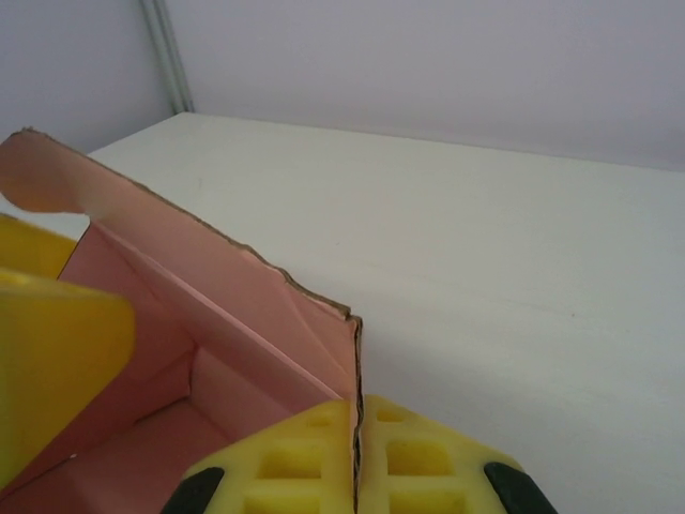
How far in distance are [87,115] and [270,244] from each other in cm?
43.4

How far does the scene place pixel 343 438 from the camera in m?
0.07

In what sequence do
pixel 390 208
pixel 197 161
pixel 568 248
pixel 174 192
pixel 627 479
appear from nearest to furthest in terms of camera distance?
pixel 627 479
pixel 568 248
pixel 390 208
pixel 174 192
pixel 197 161

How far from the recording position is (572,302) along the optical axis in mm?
291

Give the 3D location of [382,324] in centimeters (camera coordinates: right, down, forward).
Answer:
(2.6, 4.7, 28.6)

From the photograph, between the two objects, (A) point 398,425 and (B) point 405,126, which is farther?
(B) point 405,126

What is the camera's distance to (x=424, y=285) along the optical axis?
316 millimetres

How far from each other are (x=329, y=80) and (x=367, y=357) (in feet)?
1.42

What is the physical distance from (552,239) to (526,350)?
0.429 ft

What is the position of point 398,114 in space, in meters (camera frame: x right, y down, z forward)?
(0.072, -0.188, 0.553)

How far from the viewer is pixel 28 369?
0.418ft

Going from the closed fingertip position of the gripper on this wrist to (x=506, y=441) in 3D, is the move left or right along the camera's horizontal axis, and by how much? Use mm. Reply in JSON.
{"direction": "right", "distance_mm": 83}

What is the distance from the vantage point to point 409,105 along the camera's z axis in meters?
0.54

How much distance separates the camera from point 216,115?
0.71 meters

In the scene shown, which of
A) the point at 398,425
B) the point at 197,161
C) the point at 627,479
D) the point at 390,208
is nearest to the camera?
the point at 398,425

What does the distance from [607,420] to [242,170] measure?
0.43 meters

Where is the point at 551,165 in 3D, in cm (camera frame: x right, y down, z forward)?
(22.7, -9.9, 45.6)

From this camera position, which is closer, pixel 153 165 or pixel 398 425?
pixel 398 425

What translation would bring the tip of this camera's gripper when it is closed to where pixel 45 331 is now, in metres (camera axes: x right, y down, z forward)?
(-0.094, -0.012, 0.036)

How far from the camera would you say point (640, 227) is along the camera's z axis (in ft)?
1.16

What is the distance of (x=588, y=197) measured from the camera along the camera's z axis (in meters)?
0.40

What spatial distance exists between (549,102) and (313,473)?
0.50 meters

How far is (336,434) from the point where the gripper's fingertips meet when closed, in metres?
0.02

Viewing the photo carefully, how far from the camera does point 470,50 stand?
0.47m

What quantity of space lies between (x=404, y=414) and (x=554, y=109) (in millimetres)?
488

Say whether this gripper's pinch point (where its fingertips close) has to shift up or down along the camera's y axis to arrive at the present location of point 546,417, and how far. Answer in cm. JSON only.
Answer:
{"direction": "down", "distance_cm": 5.2}
